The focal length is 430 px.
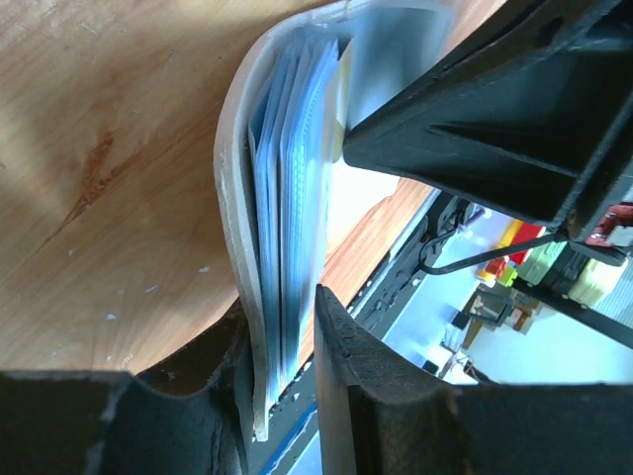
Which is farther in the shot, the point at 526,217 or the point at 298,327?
the point at 526,217

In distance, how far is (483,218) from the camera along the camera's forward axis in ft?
1.603

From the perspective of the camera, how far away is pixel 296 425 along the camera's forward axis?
12.51 inches

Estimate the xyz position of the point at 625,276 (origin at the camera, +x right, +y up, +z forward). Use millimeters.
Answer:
(2893, -368, 4138)

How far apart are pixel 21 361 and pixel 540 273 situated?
14.277 feet

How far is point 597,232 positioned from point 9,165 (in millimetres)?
161

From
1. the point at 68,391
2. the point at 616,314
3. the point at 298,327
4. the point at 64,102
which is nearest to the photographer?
the point at 68,391

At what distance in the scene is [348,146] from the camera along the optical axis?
0.537 ft

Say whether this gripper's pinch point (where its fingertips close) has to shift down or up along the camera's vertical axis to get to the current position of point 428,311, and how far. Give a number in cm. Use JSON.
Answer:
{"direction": "down", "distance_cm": 7.5}

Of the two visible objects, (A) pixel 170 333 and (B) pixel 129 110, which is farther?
(A) pixel 170 333

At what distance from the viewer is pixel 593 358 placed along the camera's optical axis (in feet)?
12.906

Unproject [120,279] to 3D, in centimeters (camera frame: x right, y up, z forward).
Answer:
(-5.5, -1.2, 11.6)

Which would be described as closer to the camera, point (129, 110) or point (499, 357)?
point (129, 110)

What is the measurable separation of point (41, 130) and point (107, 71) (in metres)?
0.018

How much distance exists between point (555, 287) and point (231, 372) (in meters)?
4.461

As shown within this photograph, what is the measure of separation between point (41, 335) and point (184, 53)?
79 mm

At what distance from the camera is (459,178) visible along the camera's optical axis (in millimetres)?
161

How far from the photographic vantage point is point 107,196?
0.331ft

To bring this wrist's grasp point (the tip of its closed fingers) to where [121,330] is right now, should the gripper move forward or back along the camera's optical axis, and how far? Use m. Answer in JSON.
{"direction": "back", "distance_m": 0.023}

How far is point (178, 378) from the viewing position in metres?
0.070

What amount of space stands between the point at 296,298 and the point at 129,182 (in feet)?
0.182

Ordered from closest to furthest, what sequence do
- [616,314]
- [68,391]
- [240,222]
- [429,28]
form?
[68,391] < [240,222] < [429,28] < [616,314]

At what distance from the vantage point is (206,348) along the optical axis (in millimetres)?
87

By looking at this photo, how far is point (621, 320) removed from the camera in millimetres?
4005

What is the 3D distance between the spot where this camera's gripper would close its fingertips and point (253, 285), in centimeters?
4.1

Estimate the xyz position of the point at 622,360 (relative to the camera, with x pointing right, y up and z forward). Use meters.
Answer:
(2.683, -1.084, 3.864)

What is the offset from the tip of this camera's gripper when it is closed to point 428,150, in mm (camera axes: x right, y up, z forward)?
(50, 50, 6)
